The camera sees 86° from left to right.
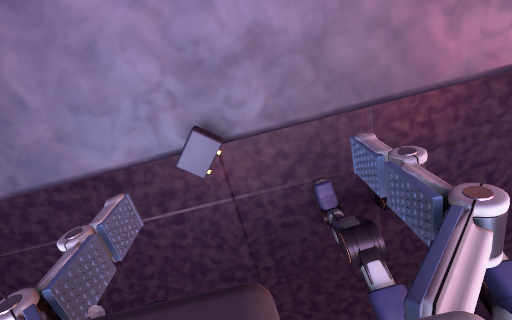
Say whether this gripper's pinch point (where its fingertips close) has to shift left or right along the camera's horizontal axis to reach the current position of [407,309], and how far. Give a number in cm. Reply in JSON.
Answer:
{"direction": "right", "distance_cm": 4.5}

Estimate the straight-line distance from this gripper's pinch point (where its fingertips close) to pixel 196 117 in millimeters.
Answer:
137

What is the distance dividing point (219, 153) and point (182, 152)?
0.04 meters

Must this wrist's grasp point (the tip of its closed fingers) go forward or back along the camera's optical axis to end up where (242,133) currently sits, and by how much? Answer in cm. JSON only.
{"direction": "forward", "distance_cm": 12.3}

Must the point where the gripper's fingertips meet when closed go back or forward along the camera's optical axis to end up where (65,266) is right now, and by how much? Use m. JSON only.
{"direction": "back", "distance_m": 0.058}

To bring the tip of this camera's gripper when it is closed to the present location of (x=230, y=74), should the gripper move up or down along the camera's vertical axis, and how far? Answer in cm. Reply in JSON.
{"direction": "up", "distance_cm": 9.8}

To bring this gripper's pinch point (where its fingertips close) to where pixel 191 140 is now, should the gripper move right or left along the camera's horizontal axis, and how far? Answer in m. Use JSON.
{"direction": "left", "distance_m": 0.055}

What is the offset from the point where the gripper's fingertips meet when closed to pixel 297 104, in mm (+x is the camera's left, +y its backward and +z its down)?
(-52, -113, -71)

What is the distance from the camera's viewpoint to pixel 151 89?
27.1 cm

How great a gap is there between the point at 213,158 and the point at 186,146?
0.03 m

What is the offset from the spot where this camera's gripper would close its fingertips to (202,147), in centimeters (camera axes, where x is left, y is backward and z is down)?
(4.5, -10.1, -2.6)

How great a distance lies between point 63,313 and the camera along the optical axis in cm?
10.7

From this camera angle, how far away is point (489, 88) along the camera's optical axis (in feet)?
3.43

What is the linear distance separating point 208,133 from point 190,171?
43mm

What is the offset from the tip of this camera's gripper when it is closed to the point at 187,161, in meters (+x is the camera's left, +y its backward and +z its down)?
(0.061, -0.106, -0.012)

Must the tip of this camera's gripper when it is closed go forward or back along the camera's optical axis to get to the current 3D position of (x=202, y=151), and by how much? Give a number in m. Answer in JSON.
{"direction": "forward", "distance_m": 0.103}

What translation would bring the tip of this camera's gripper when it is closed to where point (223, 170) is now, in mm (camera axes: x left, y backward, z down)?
(124, -946, 29)

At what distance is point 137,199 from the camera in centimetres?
114.8

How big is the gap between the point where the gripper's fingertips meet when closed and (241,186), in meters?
0.98

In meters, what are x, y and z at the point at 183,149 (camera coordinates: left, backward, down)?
(0.072, -0.273, -0.010)
